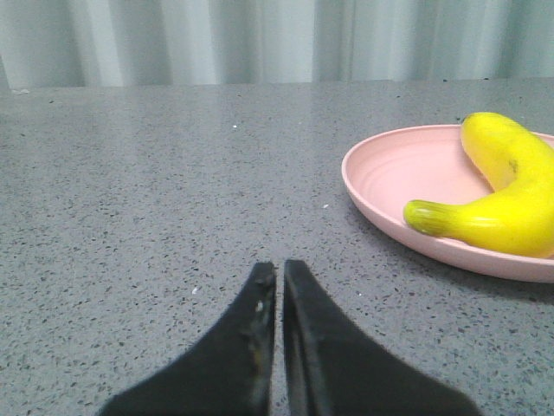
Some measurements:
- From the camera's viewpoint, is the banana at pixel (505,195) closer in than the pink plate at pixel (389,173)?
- Yes.
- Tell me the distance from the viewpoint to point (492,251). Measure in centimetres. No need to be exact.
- Roughly 20 centimetres.
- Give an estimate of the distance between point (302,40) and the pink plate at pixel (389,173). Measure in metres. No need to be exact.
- Roughly 0.36 metres.
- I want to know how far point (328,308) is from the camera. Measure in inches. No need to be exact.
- Roughly 3 inches.
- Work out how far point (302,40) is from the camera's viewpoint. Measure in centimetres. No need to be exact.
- Roughly 62 centimetres.
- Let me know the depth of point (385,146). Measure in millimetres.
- Roughly 346 millimetres.
